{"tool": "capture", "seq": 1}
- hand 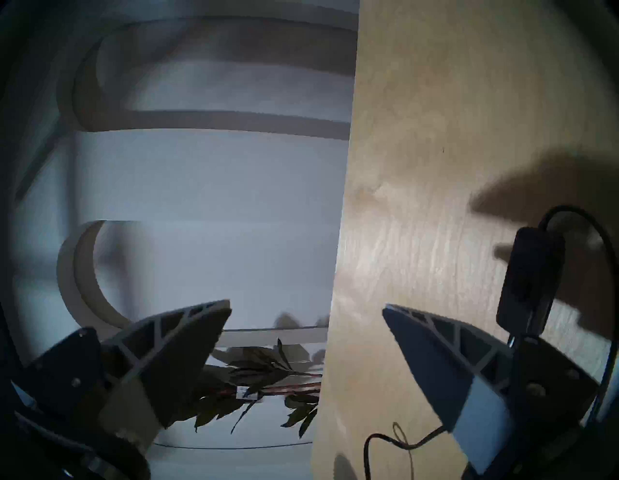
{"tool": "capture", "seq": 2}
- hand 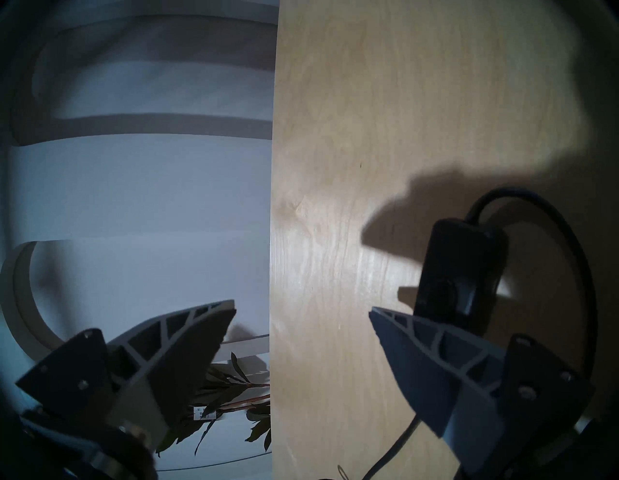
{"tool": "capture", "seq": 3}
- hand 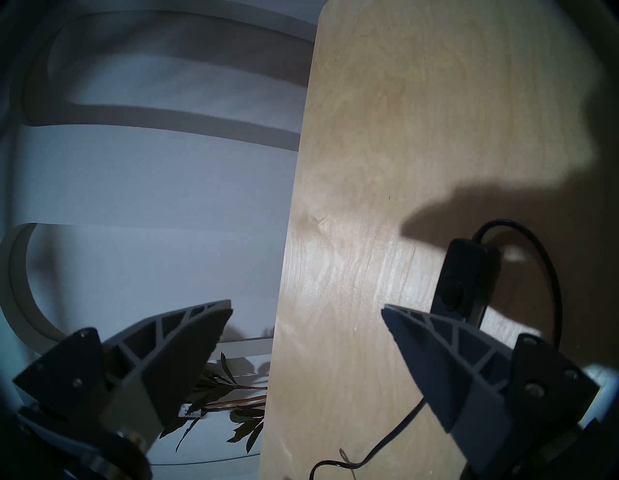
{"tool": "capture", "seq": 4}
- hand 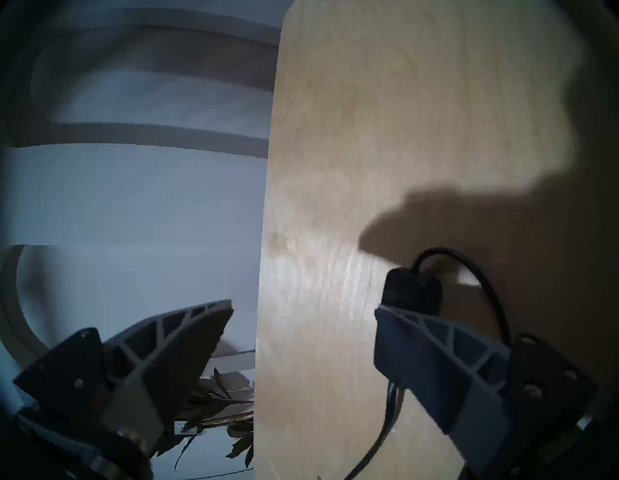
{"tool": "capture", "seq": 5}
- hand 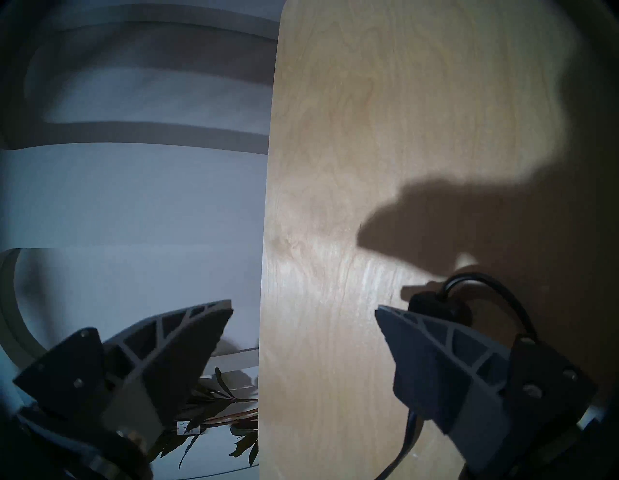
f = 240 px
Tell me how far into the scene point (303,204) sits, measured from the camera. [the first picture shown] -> Roughly 54.3 in from the viewpoint.
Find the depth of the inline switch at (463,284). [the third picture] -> I'd estimate 4.4 in.
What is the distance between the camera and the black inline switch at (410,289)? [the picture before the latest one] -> Roughly 4.0 in from the viewpoint.
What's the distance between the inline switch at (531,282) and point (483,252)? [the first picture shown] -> That's roughly 2.0 in.
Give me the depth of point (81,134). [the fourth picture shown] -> Depth: 41.9 in.
